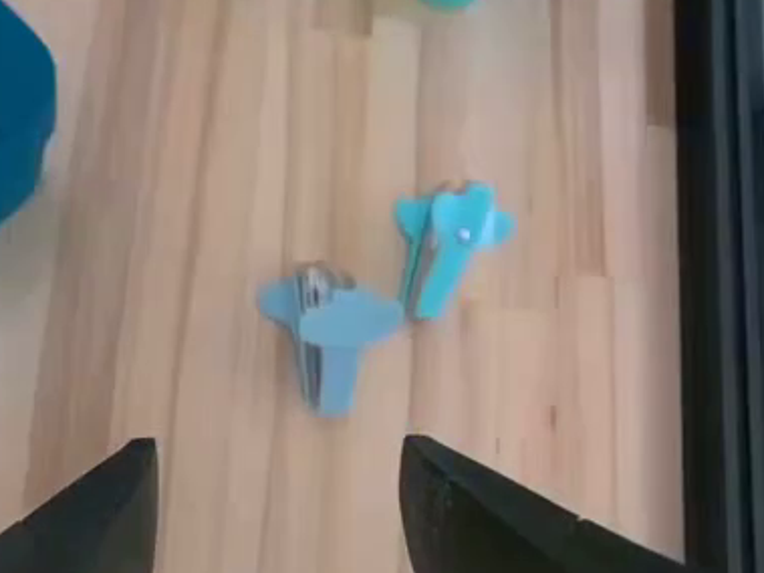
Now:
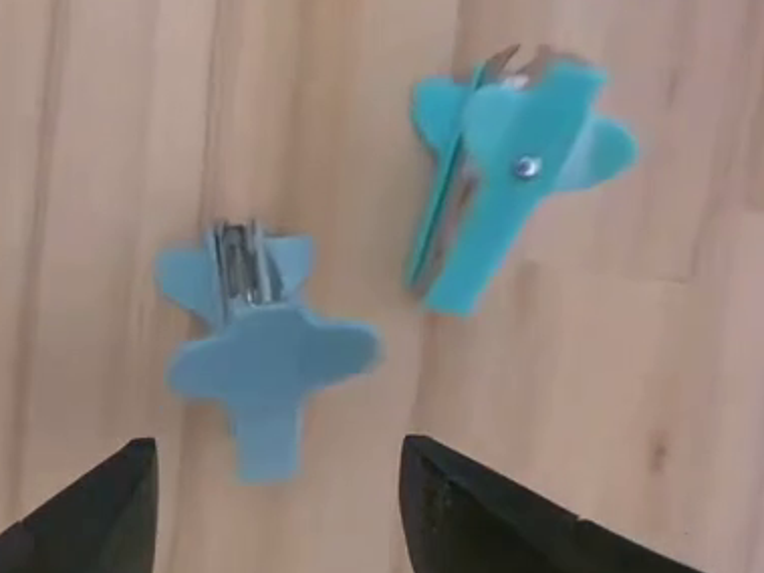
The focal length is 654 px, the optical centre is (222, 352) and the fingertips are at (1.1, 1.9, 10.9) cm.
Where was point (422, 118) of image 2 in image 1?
[401, 219]
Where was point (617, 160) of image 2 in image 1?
[508, 233]
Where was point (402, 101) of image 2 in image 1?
[388, 212]
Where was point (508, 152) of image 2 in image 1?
[454, 225]
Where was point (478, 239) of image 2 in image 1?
[441, 274]
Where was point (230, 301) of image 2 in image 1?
[306, 310]
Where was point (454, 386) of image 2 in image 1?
[432, 368]
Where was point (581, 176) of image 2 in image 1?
[491, 240]
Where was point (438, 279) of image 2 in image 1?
[419, 300]
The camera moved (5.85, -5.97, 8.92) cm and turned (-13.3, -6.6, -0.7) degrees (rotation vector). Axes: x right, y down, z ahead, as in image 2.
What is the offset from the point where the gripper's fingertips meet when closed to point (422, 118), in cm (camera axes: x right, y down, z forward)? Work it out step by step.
Same point in image 1: (401, 219)
Lens distortion: small
Corrected for the turn = (401, 219) rotated by (13.3, 6.6, 0.7) degrees = (507, 43)
Disparity in x = 507 - 422 = 85 px
Pixels from centre = 507 - 222 = 285 px
Depth = (focal length * move right - pixels from centre * move ahead) / disparity = (654 * 5.85 - 285 * 8.92) / 85 = (3825.9 - 2542.2) / 85 = 1283.7 / 85 = 15.1 cm
Right of the camera = (x - centre x) * depth / focal length = (422 - 222) * 15.1 / 654 = 4.6 cm
Down from the camera = (y - centre y) * depth / focal length = (118 - 352) * 15.1 / 654 = -5.4 cm
Offset = (right, down, depth) - fingertips = (4.6, -5.4, 15.1) - (1.1, 1.9, 10.9) = (3.5, -7.3, 4.2) cm
Would the fingertips close on that exact spot? no
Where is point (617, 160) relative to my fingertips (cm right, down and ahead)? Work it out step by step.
Same point in image 1: (508, 233)
Lens distortion: small
Corrected for the turn = (508, 233) rotated by (13.3, 6.6, 0.7) degrees = (632, 57)
Disparity in y = 57 - 160 = -103 px
Pixels from centre = 57 - 352 = -295 px
Depth = (focal length * move down - pixels from centre * move ahead) / disparity = (654 * (-5.97) - (-295) * 8.92) / (-103) = (-3904.38 - (-2631.4)) / (-103) = -1272.98 / (-103) = 12.4 cm
Right of the camera = (x - centre x) * depth / focal length = (617 - 222) * 12.4 / 654 = 7.5 cm
Down from the camera = (y - centre y) * depth / focal length = (160 - 352) * 12.4 / 654 = -3.6 cm
Offset = (right, down, depth) - fingertips = (7.5, -3.6, 12.4) - (1.1, 1.9, 10.9) = (6.4, -5.5, 1.5) cm
Would the fingertips close on that exact spot? no
